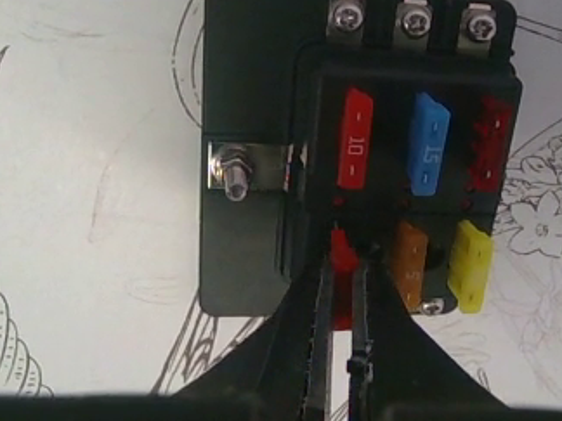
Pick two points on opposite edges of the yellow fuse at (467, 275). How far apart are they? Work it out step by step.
True size ≈ 1.9 cm
Opposite edges: (461, 310), (476, 228)
Size in pixels = √((476 − 461)² + (310 − 228)²) = 83 px
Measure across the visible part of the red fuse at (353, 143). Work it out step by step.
True size ≈ 2.0 cm
Opposite edges: (349, 187), (359, 91)
Size in pixels = √((359 − 349)² + (187 − 91)²) = 97 px
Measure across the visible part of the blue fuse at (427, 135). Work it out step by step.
True size ≈ 2.0 cm
Opposite edges: (417, 194), (434, 100)
Size in pixels = √((434 − 417)² + (194 − 100)²) = 96 px
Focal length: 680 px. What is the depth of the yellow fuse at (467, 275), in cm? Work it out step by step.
Depth = focal length × true size ÷ size in pixels = 680 × 1.9 ÷ 83 = 15.6 cm
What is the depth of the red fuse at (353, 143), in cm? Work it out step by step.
Depth = focal length × true size ÷ size in pixels = 680 × 2.0 ÷ 97 = 14.0 cm
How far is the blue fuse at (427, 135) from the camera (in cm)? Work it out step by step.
Depth = focal length × true size ÷ size in pixels = 680 × 2.0 ÷ 96 = 14.2 cm
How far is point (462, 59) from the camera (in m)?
0.151
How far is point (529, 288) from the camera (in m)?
0.197
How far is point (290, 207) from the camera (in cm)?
15.9
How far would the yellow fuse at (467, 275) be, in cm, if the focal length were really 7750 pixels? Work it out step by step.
Depth = focal length × true size ÷ size in pixels = 7750 × 1.9 ÷ 83 = 177.4 cm
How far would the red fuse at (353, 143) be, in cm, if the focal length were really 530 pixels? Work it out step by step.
Depth = focal length × true size ÷ size in pixels = 530 × 2.0 ÷ 97 = 10.9 cm
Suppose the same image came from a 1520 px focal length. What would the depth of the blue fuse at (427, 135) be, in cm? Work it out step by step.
Depth = focal length × true size ÷ size in pixels = 1520 × 2.0 ÷ 96 = 31.7 cm
